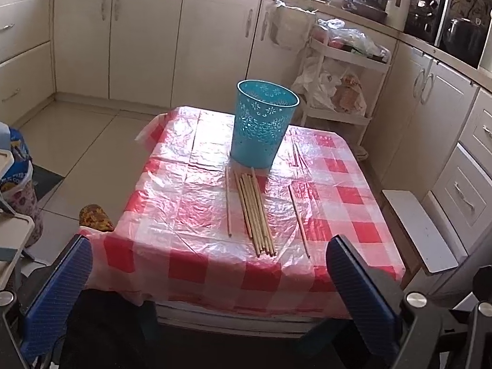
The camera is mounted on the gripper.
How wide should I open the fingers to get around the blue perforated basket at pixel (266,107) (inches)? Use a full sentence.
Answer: The true width of the blue perforated basket at pixel (266,107) is 4.3 in.
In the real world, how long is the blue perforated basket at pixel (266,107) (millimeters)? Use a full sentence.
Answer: The span of the blue perforated basket at pixel (266,107) along its longest direction is 197 mm.
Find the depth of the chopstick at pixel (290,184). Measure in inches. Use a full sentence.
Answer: The chopstick at pixel (290,184) lies at roughly 23.6 in from the camera.
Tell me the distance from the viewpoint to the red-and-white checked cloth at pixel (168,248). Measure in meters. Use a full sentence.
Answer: The z-distance from the camera to the red-and-white checked cloth at pixel (168,248) is 0.413 m.
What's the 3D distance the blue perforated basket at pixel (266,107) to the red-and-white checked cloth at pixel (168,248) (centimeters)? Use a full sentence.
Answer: In the real scene, the blue perforated basket at pixel (266,107) and the red-and-white checked cloth at pixel (168,248) are separated by 31.1 cm, point to point.
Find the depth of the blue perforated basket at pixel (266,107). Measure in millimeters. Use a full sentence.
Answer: The camera is separated from the blue perforated basket at pixel (266,107) by 540 mm.
